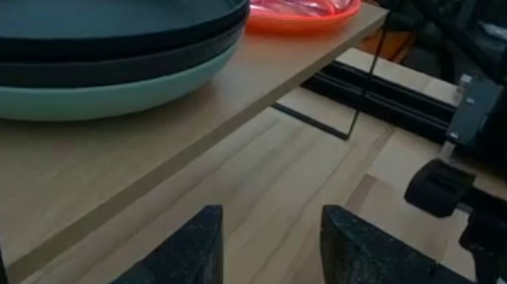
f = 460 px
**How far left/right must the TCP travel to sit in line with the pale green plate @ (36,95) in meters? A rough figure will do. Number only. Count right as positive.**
-0.09

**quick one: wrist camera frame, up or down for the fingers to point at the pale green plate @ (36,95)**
up

